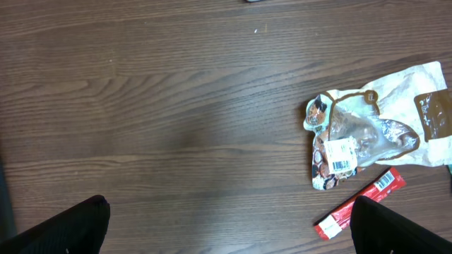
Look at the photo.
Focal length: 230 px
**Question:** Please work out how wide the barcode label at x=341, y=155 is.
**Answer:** 4.4 cm.

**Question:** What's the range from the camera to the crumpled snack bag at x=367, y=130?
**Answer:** 34.2 cm.

